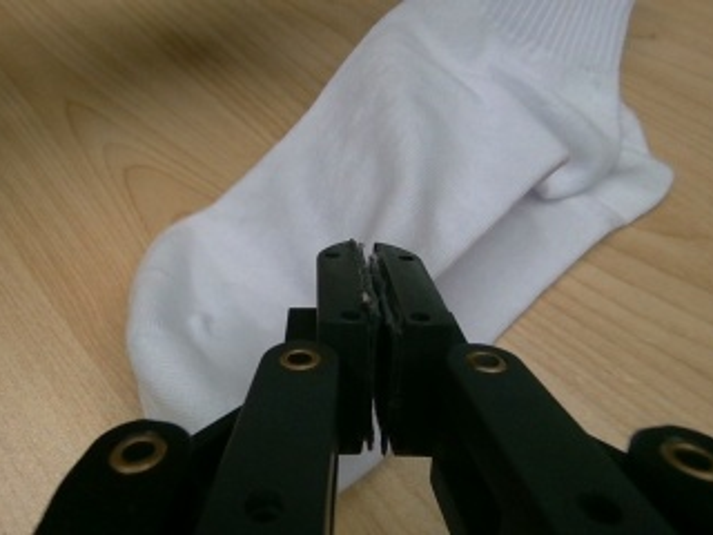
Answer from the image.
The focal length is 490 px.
Is point (79,43) further back in the scene than point (495,386)? Write 1 for yes and 0 for no.
1

What distance is there between point (79,43) and point (495,386)? Answer in cm. A rough figure will do. Digits only.
22

Please estimate how far point (27,212) lies from point (101,313). Answer in cm. A rough figure will do. Digits only.
5

What's the spatial distance between point (404,143) and point (609,297)? Answer in cm. A rough figure will do. Digits only.
8

Can you tell how far point (609,297) is from the camera? Answer in cm. A rough figure will do. Digits only.
16

Tell me how far into the scene point (404,143) sits, measured from the camera. Answer in cm. A rough figure will do. Digits only.
15

Check whether the distance from the camera to point (101,313) exceeds 20 cm. Write 1 for yes and 0 for no.
0

